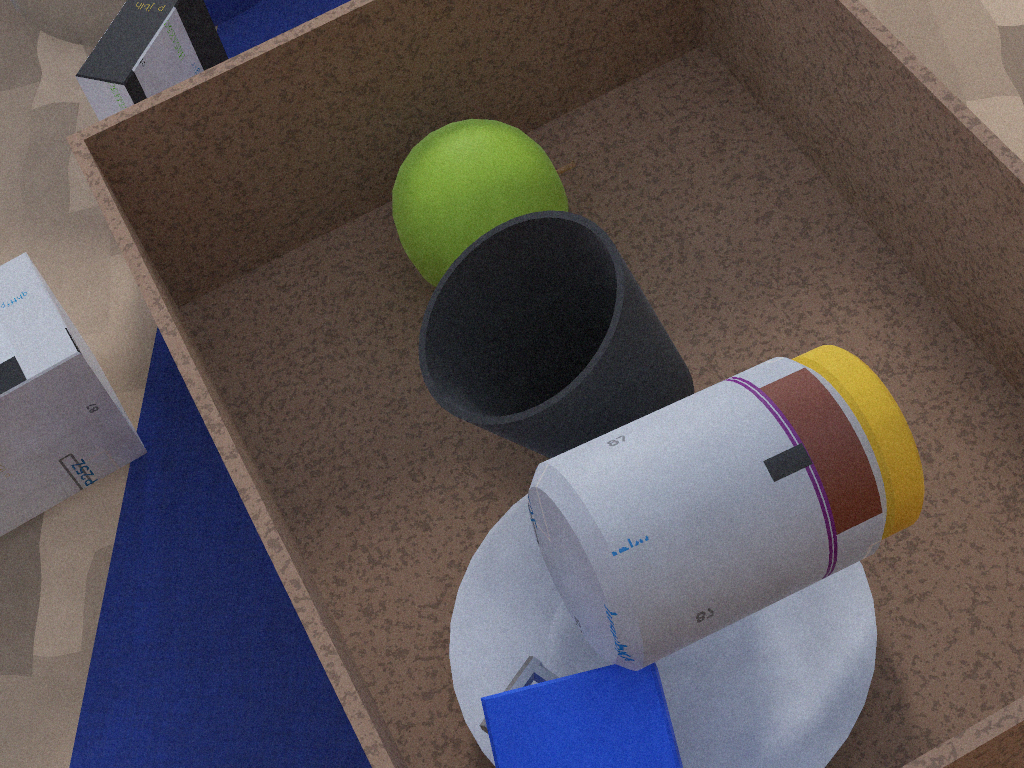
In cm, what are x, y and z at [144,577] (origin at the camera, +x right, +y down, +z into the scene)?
(-15.6, 8.2, 68.1)

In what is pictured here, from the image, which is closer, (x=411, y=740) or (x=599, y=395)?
(x=599, y=395)

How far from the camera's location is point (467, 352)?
24.41 inches

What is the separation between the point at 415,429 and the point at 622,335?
161 mm

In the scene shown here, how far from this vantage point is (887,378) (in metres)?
0.672

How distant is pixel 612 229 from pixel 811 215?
9.0cm

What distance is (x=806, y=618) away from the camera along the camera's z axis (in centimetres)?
60.8

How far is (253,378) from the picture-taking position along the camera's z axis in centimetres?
72.7

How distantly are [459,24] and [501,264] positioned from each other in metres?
0.149

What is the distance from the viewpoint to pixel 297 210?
2.453ft

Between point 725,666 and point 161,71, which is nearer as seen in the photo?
point 725,666

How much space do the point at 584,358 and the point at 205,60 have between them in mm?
258

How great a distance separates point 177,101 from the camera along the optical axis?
2.198 feet

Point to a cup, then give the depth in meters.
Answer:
(545, 335), 0.645 meters

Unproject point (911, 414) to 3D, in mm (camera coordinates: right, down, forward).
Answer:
(164, 13, 661)

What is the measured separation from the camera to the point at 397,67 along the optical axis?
2.340ft

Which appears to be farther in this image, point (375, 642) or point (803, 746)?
point (375, 642)

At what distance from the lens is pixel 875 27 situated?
62.4 cm
